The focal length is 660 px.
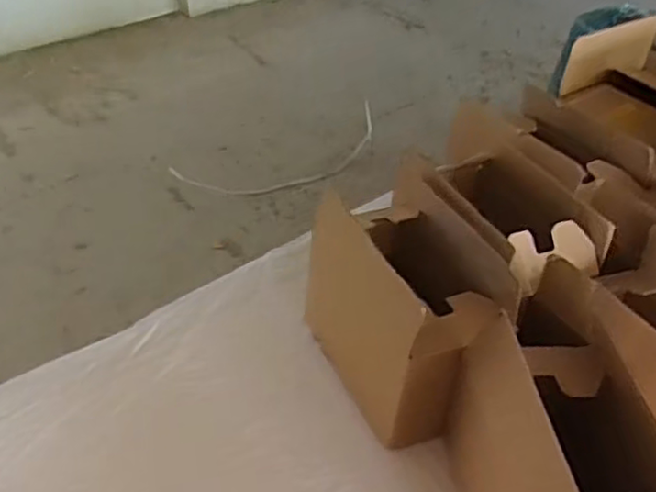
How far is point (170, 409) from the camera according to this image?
78.4 cm

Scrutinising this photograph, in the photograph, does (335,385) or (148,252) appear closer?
(335,385)

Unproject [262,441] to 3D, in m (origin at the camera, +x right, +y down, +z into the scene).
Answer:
(-0.075, 0.224, 0.758)

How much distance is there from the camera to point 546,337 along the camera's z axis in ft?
2.42

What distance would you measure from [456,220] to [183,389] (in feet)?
1.26

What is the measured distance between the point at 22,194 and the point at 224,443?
6.337 feet

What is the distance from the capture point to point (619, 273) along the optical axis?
0.81m

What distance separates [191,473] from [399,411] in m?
0.24

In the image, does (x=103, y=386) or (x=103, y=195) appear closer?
(x=103, y=386)

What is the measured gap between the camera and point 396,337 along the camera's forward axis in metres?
0.67

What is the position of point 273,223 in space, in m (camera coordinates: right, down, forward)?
(-0.184, -0.076, 2.249)

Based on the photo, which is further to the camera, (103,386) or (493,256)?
(103,386)

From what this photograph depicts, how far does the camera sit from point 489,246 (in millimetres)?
713

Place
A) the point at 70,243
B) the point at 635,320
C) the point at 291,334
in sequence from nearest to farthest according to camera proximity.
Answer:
the point at 635,320 < the point at 291,334 < the point at 70,243

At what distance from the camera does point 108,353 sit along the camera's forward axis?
87.7 cm

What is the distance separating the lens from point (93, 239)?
7.077ft

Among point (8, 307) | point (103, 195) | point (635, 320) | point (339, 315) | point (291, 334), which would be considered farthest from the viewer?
point (103, 195)

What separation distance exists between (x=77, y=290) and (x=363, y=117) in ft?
4.73

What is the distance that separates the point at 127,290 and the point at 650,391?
63.37 inches

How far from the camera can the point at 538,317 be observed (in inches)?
29.61

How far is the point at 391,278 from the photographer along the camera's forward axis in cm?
66.6

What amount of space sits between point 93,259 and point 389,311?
5.310 ft

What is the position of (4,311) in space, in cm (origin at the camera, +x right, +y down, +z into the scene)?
(-96.1, 19.5, 192.5)
